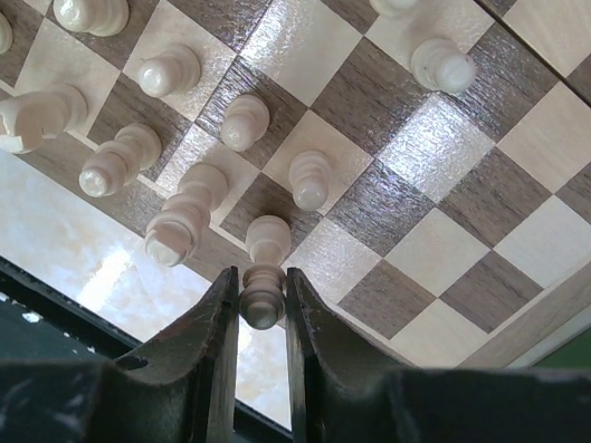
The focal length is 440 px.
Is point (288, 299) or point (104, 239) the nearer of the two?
point (288, 299)

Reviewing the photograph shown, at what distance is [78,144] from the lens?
0.165 meters

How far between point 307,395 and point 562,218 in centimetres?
14.0

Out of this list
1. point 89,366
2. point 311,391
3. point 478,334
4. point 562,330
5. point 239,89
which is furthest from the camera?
point 562,330

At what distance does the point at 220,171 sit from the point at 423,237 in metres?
0.084

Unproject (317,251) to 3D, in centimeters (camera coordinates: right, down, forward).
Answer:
(0.9, 1.2, 18.1)

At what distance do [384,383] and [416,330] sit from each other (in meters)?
0.166

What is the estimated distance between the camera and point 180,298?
0.734 ft

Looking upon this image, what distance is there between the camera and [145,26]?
0.477ft

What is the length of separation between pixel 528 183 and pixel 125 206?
15.7 cm

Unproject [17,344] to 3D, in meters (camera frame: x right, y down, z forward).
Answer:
(-0.157, 0.070, 0.239)

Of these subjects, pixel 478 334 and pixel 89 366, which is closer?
pixel 89 366

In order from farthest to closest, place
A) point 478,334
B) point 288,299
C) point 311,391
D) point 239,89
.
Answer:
point 478,334 → point 239,89 → point 288,299 → point 311,391

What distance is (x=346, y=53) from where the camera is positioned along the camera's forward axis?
147 millimetres

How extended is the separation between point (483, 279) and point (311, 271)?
71 mm

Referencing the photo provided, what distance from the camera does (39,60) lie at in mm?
151

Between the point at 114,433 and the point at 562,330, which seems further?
the point at 562,330

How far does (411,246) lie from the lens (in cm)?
17.8

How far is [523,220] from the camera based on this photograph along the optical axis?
0.171 metres

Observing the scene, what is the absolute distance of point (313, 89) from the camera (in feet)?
0.501

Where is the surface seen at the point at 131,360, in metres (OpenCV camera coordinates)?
(-0.027, 0.023, 0.072)

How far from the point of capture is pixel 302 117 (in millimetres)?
157

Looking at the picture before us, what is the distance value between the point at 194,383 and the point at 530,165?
0.489ft
